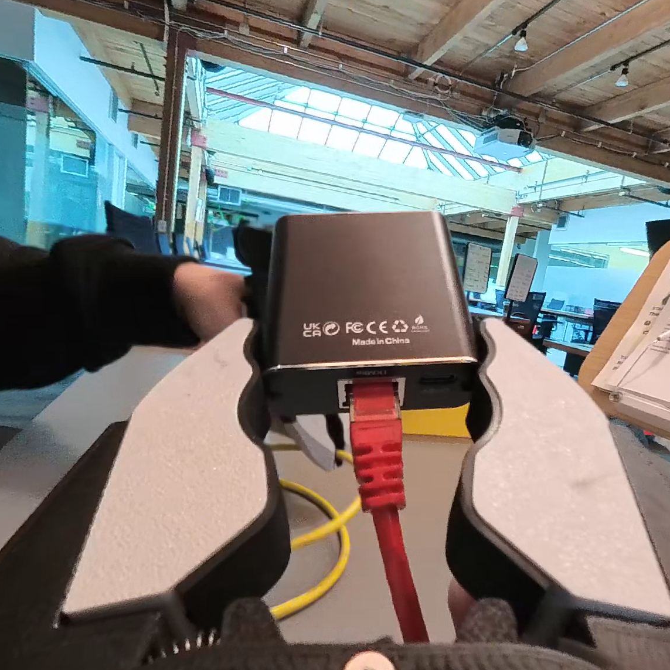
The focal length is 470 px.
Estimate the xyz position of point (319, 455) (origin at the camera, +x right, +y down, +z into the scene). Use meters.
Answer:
(-0.009, 0.088, 0.336)

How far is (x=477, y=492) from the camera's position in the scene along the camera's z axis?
7.3 centimetres

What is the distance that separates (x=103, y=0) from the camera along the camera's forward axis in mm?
4712

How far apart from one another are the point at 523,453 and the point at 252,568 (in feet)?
0.160

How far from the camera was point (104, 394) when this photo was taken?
566 millimetres

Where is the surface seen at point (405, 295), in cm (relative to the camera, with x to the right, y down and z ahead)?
(2.0, -1.0, 12.5)

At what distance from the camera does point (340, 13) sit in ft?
16.178

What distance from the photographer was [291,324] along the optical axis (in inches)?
4.76

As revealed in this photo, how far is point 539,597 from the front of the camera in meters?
0.061

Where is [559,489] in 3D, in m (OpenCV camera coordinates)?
(0.037, 0.025, 0.073)

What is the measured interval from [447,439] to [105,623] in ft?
1.790

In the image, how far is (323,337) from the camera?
0.388 ft

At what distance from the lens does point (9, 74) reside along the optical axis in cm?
498.4

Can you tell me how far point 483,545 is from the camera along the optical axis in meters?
0.067
